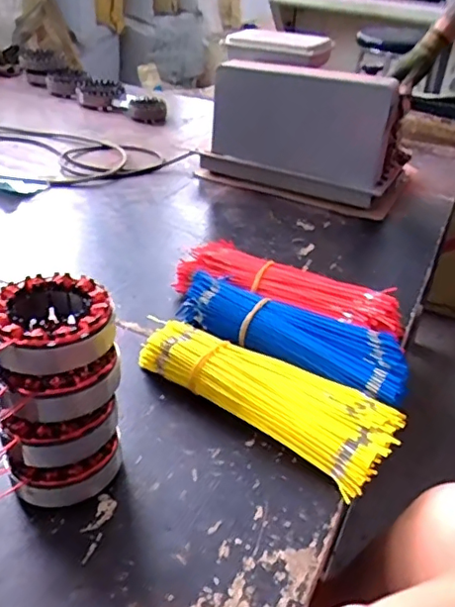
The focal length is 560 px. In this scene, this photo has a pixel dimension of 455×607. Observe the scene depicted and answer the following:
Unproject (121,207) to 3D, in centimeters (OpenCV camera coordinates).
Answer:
(-16.9, -15.3, 88.7)

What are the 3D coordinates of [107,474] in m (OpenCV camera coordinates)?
(-0.098, 0.139, 0.457)

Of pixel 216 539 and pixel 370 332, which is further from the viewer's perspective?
pixel 370 332

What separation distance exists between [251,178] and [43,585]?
72.1cm

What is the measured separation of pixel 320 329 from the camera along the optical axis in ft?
1.859

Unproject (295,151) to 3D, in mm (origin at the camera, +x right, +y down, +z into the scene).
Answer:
(110, -247, 901)

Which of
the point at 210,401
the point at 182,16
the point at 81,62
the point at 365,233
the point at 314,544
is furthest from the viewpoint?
the point at 182,16

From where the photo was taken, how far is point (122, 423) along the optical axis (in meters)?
0.509

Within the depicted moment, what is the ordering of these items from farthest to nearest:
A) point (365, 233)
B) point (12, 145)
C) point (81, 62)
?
point (81, 62) > point (12, 145) > point (365, 233)

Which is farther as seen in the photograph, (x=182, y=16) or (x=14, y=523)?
(x=182, y=16)

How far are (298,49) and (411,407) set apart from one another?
80.5 centimetres

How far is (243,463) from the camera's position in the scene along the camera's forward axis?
477mm

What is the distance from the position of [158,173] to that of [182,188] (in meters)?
0.074

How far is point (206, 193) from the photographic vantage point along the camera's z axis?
0.956m

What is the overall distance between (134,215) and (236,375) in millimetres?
452

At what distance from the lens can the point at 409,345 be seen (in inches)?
59.47

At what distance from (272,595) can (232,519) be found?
0.064 metres

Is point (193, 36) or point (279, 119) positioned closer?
point (279, 119)

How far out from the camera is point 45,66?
1.412 meters

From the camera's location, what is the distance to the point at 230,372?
1.670ft

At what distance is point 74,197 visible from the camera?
2.937ft

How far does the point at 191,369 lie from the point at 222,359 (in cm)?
3.0

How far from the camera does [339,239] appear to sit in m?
0.831
